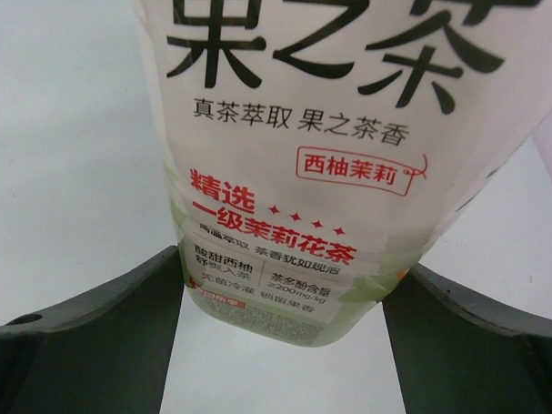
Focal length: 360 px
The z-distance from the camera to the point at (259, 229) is 9.5 cm.
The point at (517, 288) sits 44.7 cm from the camera.
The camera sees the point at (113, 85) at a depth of 26.7 cm.
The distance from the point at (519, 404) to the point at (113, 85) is 29.1 cm.
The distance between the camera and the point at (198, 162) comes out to 8.2 cm.
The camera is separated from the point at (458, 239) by 41.3 cm.
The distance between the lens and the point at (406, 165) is 6.9 cm.
